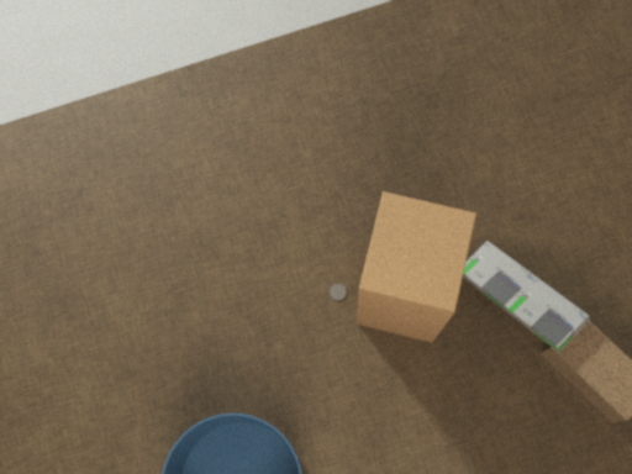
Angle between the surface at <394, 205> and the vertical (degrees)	90 degrees
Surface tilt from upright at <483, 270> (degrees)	66 degrees
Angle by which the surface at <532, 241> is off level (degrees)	0 degrees
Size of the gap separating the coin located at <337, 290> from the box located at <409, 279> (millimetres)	19 mm
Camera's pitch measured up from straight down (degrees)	14 degrees
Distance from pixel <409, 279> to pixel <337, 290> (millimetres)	218 mm
